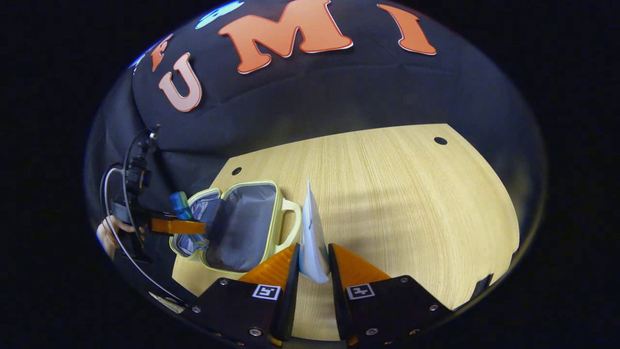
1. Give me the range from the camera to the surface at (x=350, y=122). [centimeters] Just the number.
54.2
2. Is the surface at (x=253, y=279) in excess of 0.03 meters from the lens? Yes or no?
yes
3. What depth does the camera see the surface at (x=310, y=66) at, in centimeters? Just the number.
34.7
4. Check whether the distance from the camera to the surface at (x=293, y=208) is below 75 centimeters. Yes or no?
yes
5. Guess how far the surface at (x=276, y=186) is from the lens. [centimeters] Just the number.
38.0
